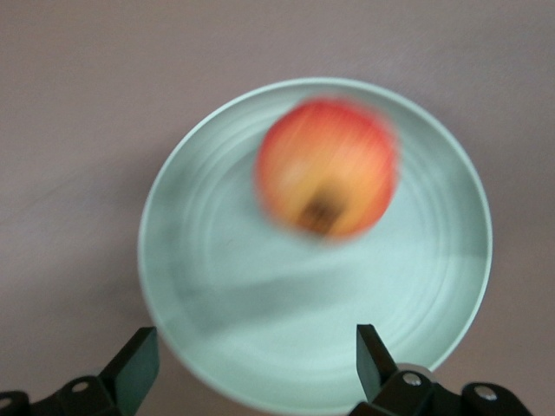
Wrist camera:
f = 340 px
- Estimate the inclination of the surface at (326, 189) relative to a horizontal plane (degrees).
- About 11 degrees.
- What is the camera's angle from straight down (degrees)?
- About 10 degrees.
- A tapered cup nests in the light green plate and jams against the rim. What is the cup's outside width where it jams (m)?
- About 0.22 m.
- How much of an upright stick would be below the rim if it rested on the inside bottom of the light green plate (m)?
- About 0.02 m.
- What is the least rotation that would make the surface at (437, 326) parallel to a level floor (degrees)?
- About 32 degrees.
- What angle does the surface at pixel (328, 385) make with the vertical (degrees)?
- About 61 degrees.
